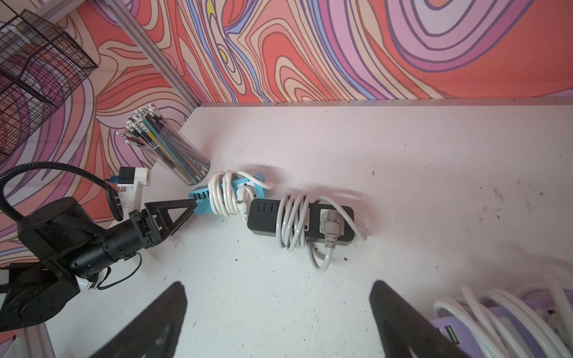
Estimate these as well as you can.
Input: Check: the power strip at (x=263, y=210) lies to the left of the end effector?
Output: Yes
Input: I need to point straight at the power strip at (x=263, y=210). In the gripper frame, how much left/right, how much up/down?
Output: 1 inch left, then 4 inches down
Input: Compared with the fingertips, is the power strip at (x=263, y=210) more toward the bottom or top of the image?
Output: Top
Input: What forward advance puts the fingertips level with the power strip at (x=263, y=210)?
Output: About 8 inches
